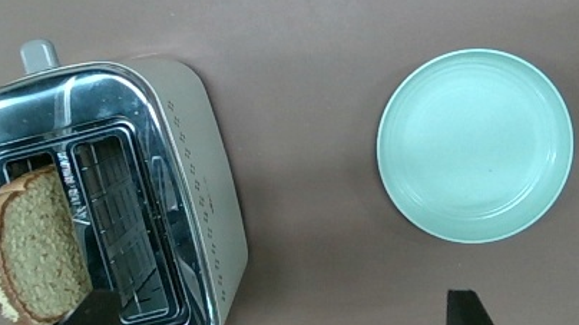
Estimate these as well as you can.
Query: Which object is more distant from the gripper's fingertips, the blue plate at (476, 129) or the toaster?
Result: The blue plate
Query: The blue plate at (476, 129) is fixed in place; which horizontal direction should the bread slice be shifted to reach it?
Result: Right
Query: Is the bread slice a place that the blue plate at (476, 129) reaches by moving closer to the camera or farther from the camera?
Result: Closer
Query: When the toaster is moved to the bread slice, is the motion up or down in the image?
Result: Down
